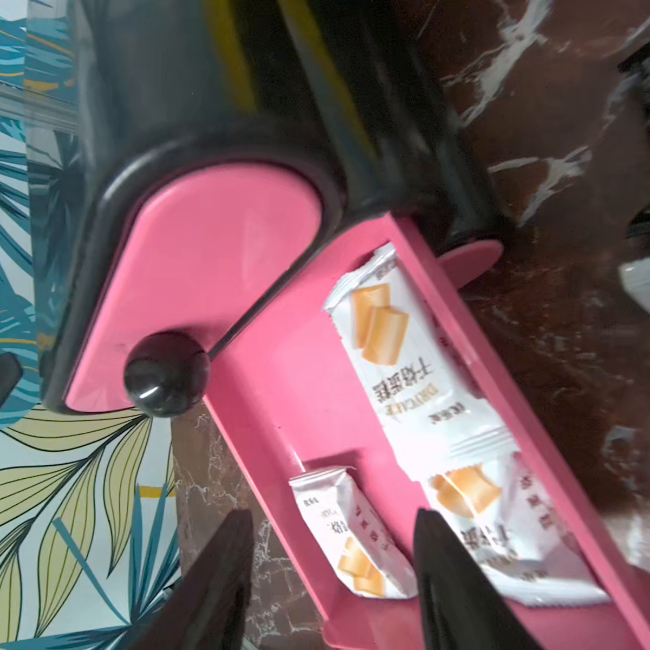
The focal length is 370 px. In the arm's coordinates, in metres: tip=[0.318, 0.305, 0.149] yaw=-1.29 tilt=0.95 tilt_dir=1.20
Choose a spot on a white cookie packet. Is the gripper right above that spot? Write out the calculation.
White cookie packet: pixel (446, 429)
Going straight down, the gripper lands at: (466, 467)
Offset right in the picture ≈ -0.006 m
Offset up in the picture ≈ 0.013 m
Picture right, in the arm's axes = (cos(yaw), sin(yaw)) = (cos(-1.29), sin(-1.29)) = (0.277, -0.961)
Picture up, in the arm's axes = (-sin(yaw), cos(yaw)) = (0.961, 0.277)
Move = offset right × picture right + offset up × picture up = -0.006 × (0.277, -0.961) + 0.013 × (0.961, 0.277) = (0.011, 0.009) m
Goal = tip + move = (0.318, 0.305) + (0.011, 0.009) = (0.329, 0.314) m
Distance to move = √(0.011² + 0.009²) = 0.014 m
Lined up (within 0.02 m)? 0.014 < 0.02, so yes
